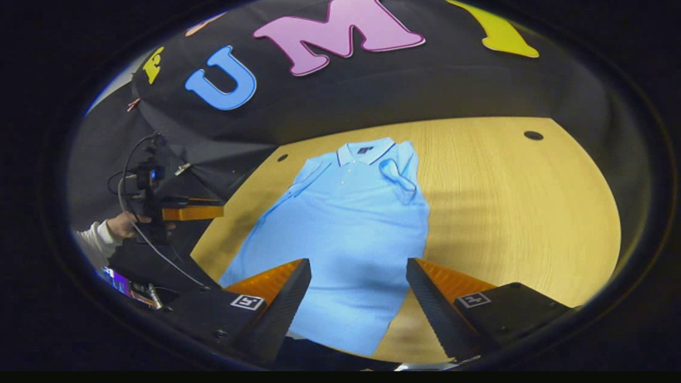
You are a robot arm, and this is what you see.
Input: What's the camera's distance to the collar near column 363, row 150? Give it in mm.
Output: Maybe 544mm.
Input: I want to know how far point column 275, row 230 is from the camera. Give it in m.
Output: 0.47m, roughly.
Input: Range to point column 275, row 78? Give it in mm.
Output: Estimated at 501mm.
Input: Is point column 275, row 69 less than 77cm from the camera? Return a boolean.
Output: True
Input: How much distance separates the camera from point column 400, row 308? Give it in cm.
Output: I'd estimate 23cm.
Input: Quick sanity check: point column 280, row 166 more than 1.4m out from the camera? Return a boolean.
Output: False
